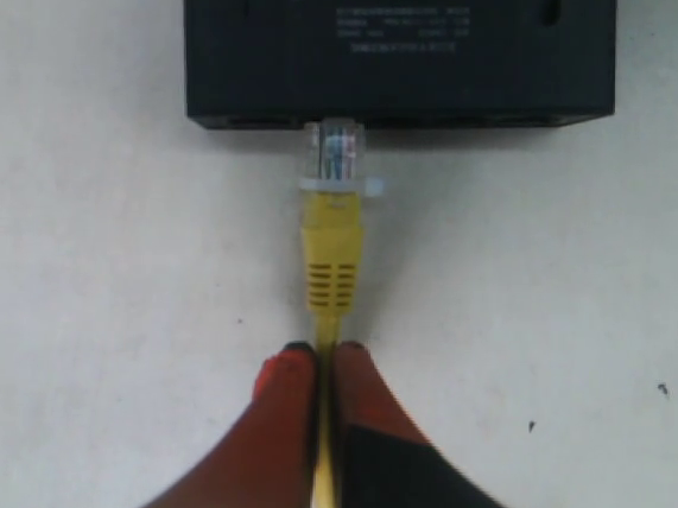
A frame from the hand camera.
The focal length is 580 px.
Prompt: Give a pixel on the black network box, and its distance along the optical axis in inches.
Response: (400, 44), 4.5 inches

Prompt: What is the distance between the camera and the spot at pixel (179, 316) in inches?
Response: 5.2

